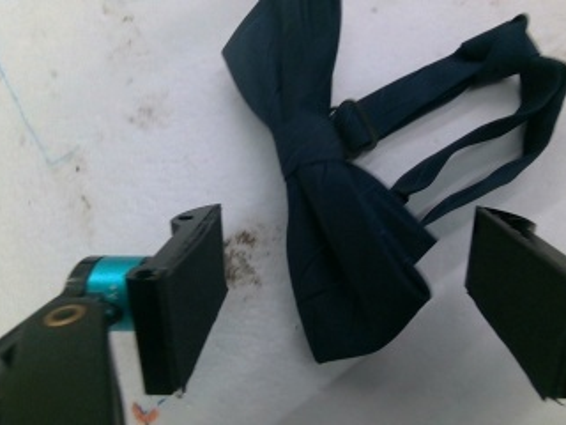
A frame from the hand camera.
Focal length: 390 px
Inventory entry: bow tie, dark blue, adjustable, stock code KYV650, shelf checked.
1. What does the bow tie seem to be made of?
It seems to be made of fabric.
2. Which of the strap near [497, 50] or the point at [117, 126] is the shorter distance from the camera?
The strap near [497, 50]
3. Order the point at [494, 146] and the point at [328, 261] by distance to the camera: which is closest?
The point at [328, 261]
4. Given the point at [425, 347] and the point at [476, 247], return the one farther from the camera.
The point at [425, 347]
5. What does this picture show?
A dark blue bow tie with its strap lies on a stained white surface between the black jaws of a gripper.
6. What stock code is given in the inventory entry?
KYV650
